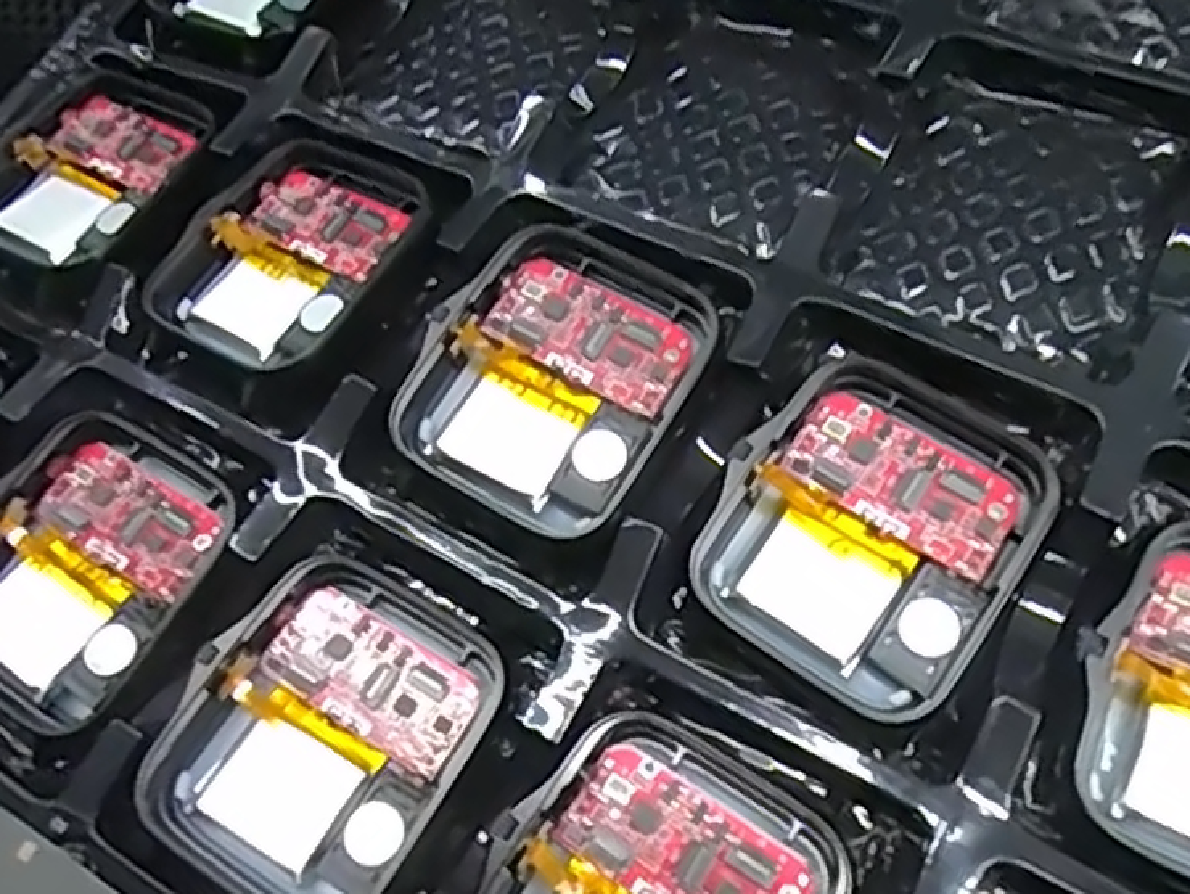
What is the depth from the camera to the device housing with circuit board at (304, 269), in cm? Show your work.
Edges: (363, 156), (216, 351)
True span parallel to the image plane ≈ 4.0 cm
Span in pixels = √((363 - 216)² + (351 - 156)²) = 244 px
Focal length ≈ 1010 px
Depth = focal length × true span / span in pixels = 1010 × 4.0 / 244 = 16.6 cm
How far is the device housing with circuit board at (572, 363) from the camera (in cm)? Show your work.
Edges: (624, 252), (474, 500)
True span parallel to the image plane ≈ 4.2 cm
Span in pixels = √((624 - 474)² + (500 - 252)²) = 290 px
Depth = focal length × true span / span in pixels = 1010 × 4.2 / 290 = 14.6 cm
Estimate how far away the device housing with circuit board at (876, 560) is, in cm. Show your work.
Edges: (950, 397), (782, 666)
True span parallel to the image plane ≈ 4.2 cm
Span in pixels = √((950 - 782)² + (666 - 397)²) = 317 px
Depth = focal length × true span / span in pixels = 1010 × 4.2 / 317 = 13.4 cm
